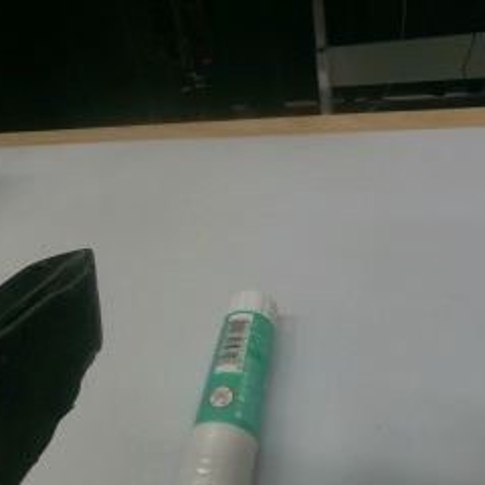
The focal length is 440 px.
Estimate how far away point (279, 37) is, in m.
1.765
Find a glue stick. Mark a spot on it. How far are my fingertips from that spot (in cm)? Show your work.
Where the fingertips would meet: at (303, 267), depth ≈ 11.2 cm
Glue stick: at (219, 459), depth ≈ 14.6 cm
Forward = object depth - fingertip depth = 14.6 - 11.2 = 3.4 cm
Right of the fingertips ≈ -2.5 cm
Down from the fingertips ≈ 6.6 cm
Total distance = √(forward² + right² + down²) = √(3.4² + (-2.5)² + 6.6²) = 7.8 cm
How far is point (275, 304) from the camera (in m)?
0.215
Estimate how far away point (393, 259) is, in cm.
25.2
